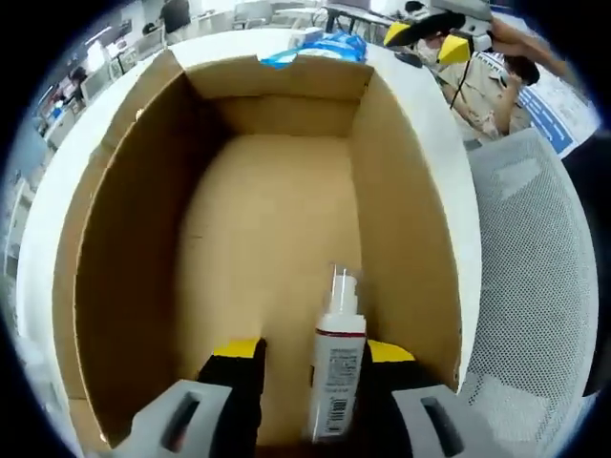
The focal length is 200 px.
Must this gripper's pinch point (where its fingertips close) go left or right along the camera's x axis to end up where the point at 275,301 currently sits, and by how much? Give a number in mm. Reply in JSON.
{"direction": "left", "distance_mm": 24}

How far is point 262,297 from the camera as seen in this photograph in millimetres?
133

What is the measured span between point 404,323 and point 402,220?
5.7 centimetres

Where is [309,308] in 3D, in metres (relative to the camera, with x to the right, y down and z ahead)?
(-0.003, 0.042, 0.135)

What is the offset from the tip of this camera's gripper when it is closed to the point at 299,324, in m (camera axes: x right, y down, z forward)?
(-0.008, 0.002, 0.007)

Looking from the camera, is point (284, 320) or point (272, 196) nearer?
point (284, 320)

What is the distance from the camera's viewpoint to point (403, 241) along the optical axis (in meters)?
0.100

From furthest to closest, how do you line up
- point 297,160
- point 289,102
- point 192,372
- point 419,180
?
1. point 297,160
2. point 289,102
3. point 192,372
4. point 419,180

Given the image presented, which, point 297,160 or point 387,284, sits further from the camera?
point 297,160

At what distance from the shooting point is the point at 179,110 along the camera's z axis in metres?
0.104

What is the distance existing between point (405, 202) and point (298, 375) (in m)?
0.129

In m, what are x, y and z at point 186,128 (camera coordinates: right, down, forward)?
(-0.108, -0.102, 0.121)

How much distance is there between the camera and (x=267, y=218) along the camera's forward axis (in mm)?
150

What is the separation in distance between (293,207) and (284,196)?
1.3 cm

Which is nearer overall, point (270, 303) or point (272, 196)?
point (270, 303)

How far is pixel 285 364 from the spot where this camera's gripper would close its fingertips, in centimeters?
3.4

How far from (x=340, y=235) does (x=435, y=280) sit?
8.8 centimetres

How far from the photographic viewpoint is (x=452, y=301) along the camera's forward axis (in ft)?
0.210

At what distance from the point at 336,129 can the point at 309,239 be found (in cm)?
11.2

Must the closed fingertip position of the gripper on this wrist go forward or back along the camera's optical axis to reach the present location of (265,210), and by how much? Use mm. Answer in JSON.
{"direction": "forward", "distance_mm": 27}

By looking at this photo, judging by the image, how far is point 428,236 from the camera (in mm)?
80

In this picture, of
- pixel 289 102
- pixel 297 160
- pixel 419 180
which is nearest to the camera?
pixel 419 180

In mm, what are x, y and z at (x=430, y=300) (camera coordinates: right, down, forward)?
(53, 23, 79)

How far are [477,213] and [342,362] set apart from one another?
0.241 meters

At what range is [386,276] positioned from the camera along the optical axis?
11.9cm

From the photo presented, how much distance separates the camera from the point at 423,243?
0.276ft

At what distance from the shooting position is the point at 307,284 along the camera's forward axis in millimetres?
140
